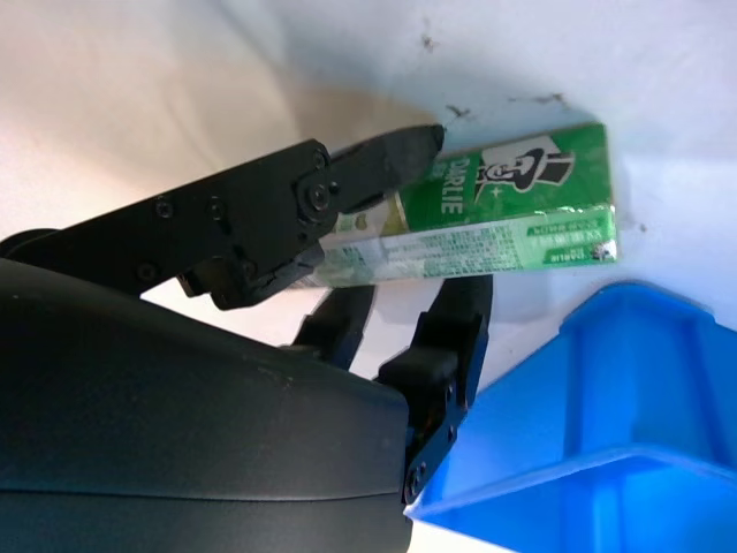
the spot at (639, 500) observed depth:
12.4 inches
depth at the spot at (146, 262):
2.9 inches
point-to-point distance the spot at (579, 46)–the spot at (332, 413):
4.8 inches
further back: the spot at (538, 22) or the spot at (365, 72):
The spot at (365, 72)
the spot at (716, 320) z-depth:
7.5 inches
the spot at (579, 46) z-depth:
5.0 inches
lens-to-spot at (332, 413) distance:
3.1 inches
